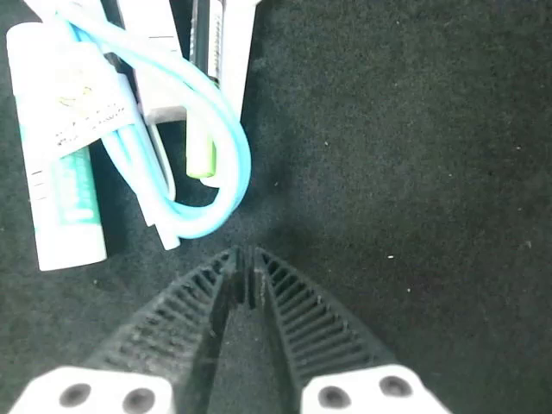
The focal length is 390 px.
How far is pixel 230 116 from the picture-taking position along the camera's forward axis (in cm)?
13.8

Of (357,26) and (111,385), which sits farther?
(357,26)

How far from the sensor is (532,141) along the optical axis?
162 millimetres

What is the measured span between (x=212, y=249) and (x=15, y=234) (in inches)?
3.09

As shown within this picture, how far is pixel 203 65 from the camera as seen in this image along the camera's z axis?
0.148 metres

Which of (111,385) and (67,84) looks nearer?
(111,385)

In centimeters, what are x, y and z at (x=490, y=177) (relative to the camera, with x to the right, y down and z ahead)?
(9.1, -1.0, 16.3)

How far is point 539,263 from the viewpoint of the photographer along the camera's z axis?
16.3 cm

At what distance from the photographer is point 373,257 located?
16.3cm

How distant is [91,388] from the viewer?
73mm

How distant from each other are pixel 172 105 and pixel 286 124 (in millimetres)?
47

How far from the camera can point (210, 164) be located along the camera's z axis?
5.60 inches

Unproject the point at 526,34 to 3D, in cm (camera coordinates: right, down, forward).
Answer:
(10.5, -6.9, 16.1)

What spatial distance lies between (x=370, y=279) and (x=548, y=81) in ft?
0.359

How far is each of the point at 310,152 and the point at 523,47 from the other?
97mm

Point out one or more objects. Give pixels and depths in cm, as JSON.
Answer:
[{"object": "scissors handle", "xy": [203, 164], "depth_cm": 14.2}]

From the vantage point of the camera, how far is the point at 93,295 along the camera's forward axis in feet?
0.521
